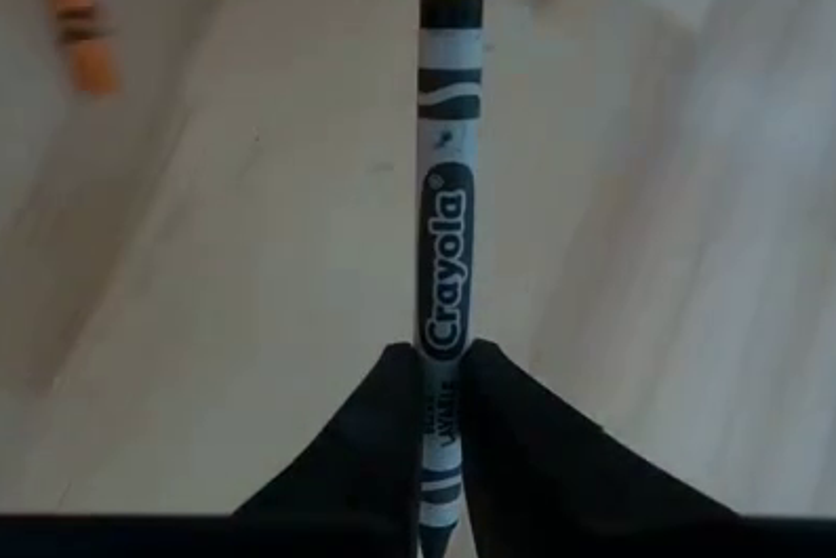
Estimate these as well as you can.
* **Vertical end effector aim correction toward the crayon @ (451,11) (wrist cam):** Up
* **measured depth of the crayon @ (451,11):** 8.7 centimetres
